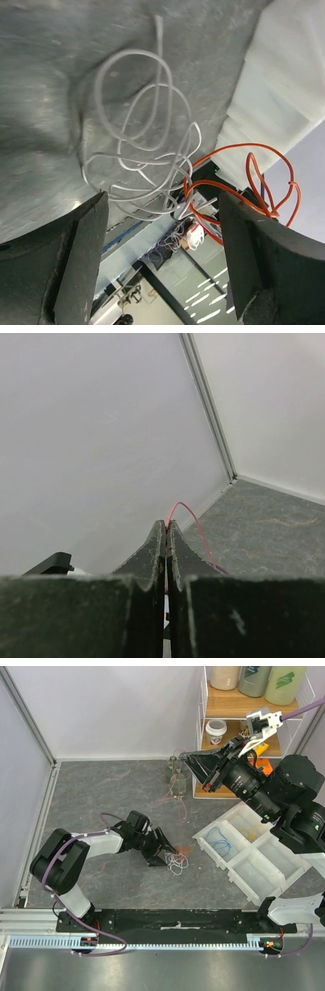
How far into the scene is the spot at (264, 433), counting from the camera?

83.3 centimeters or so.

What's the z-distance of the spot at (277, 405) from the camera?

Its depth is about 73.3 centimeters.

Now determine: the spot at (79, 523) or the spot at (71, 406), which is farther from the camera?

Farther: the spot at (79, 523)

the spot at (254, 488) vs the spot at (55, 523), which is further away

The spot at (254, 488) is further away.

